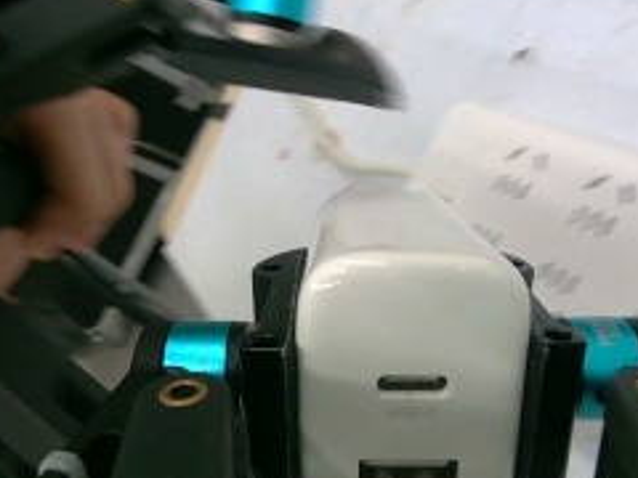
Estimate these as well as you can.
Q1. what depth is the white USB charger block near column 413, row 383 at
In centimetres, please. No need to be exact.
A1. 8 cm

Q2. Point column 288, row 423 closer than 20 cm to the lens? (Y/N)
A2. Y

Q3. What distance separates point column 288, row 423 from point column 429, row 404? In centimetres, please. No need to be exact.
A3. 2 cm

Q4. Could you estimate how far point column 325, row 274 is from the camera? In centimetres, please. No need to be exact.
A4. 7 cm

